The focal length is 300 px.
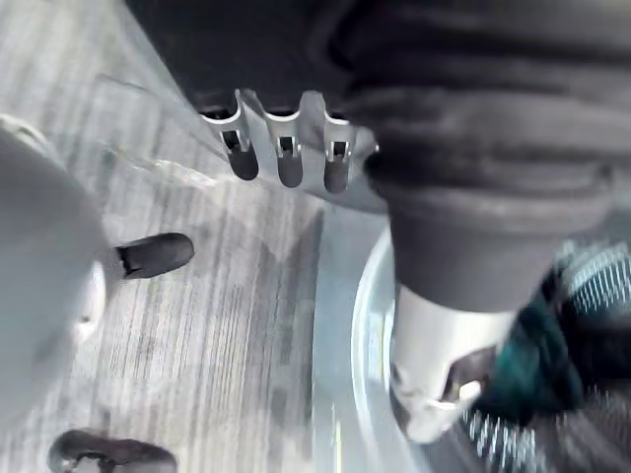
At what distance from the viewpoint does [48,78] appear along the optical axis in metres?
0.501

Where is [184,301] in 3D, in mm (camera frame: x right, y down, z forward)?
(-252, 102, 544)

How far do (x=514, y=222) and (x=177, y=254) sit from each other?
55.4 centimetres

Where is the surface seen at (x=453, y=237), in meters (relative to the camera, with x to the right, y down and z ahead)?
(0.026, -0.001, 0.060)

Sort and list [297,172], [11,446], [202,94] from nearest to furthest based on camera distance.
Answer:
[202,94] → [297,172] → [11,446]

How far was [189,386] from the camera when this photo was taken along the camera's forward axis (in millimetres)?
536

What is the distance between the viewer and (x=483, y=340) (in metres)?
0.074

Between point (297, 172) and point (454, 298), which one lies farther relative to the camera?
point (297, 172)

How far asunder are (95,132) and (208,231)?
0.249 m

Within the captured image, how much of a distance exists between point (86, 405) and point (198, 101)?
0.611 m

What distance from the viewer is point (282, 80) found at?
0.064 m

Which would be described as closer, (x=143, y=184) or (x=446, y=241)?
(x=446, y=241)

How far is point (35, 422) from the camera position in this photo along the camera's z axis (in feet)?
1.485

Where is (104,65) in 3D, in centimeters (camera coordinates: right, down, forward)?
(-39.2, -32.1, 53.3)

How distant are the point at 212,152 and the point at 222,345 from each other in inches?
14.66

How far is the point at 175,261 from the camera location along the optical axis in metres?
0.525

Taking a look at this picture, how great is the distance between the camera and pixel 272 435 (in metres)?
0.575

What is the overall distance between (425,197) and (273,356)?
0.590m

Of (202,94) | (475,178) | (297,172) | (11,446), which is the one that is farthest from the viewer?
(11,446)

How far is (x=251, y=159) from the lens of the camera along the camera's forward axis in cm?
14.2

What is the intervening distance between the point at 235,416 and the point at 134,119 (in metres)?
0.574

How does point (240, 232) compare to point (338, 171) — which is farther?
point (240, 232)

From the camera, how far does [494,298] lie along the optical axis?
6.7 cm
